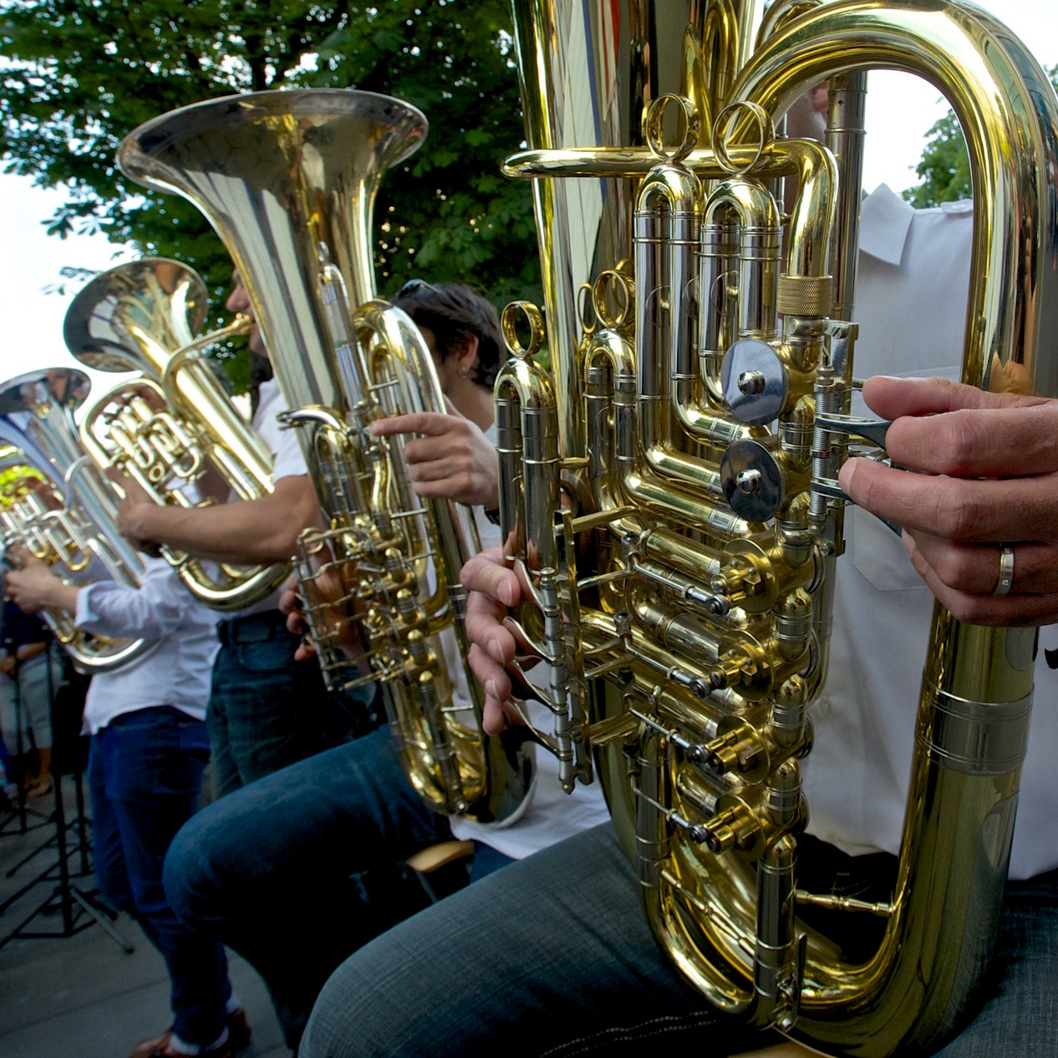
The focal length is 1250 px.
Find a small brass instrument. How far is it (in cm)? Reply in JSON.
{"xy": [335, 396], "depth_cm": 129.6}
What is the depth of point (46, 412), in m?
1.903
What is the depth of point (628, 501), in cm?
77.2
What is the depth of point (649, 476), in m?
0.757
